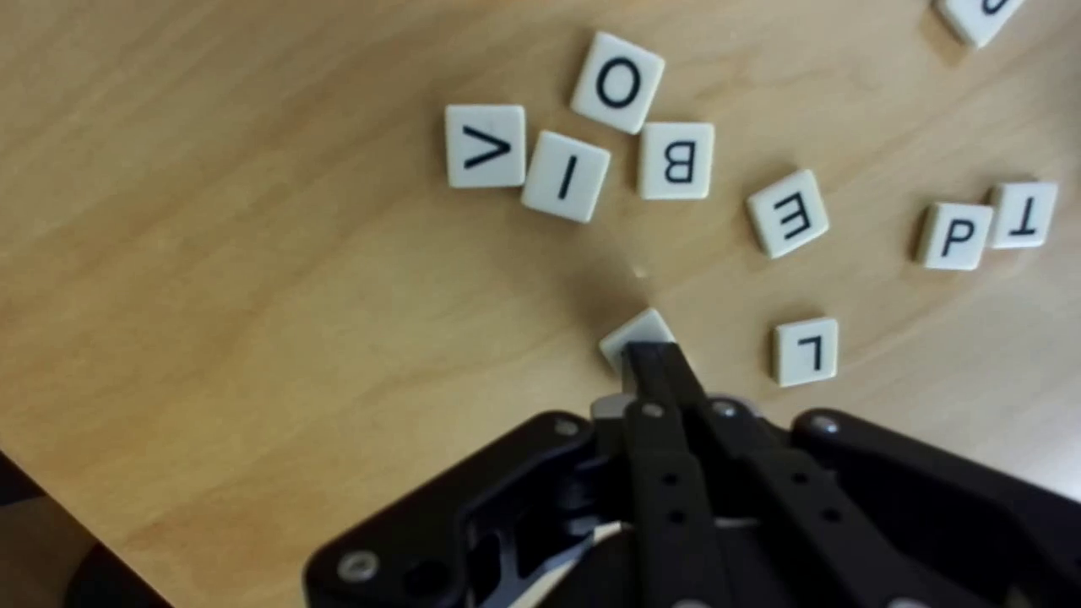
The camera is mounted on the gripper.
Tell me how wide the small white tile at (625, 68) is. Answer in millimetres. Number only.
18
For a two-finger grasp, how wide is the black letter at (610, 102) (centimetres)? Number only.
1
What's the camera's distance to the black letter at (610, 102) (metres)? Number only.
0.15
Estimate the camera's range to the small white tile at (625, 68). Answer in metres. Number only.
0.15
